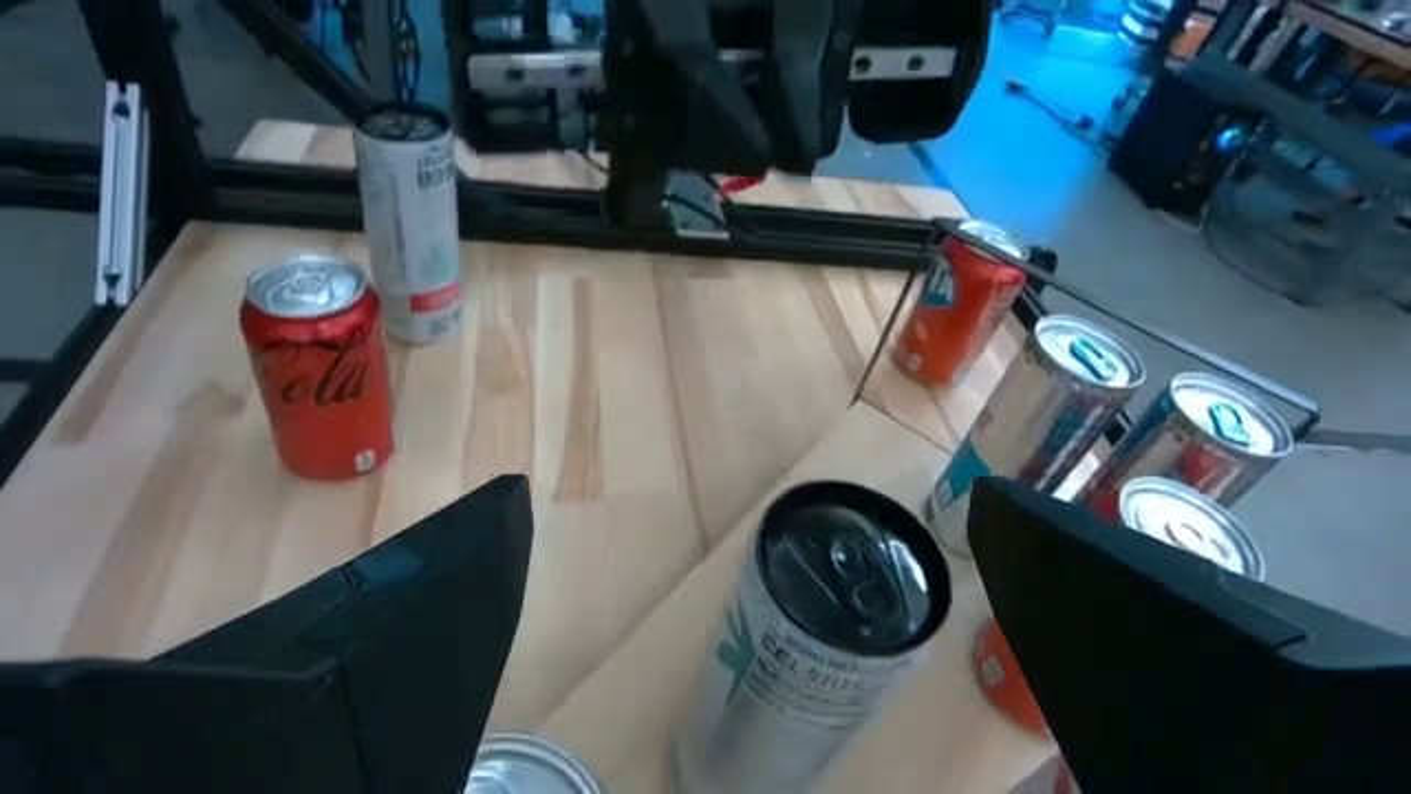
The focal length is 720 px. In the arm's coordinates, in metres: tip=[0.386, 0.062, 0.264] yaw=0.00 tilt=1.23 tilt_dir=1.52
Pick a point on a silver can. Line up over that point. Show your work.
Silver can: pixel (838, 607)
Where the gripper would land: below the picture
Offset right in the picture ~ 0.035 m
Offset up in the picture ~ 0.032 m
Picture right, in the arm's axes = (cos(yaw), sin(yaw)) = (cos(0.00), sin(0.00)) = (1.000, 0.000)
Picture up, in the arm's axes = (-sin(yaw), cos(yaw)) = (0.000, 1.000)
Move = offset right * picture right + offset up * picture up = 0.035 * (1.000, 0.000) + 0.032 * (0.000, 1.000) = (0.035, 0.032) m
New position = tip + move = (0.386, 0.062) + (0.035, 0.032) = (0.421, 0.094) m
Length of the move = sqrt(0.035**2 + 0.032**2) = 0.047 m
Lined up before moving (within 0.02 m)? 0.047 >= 0.02, so no
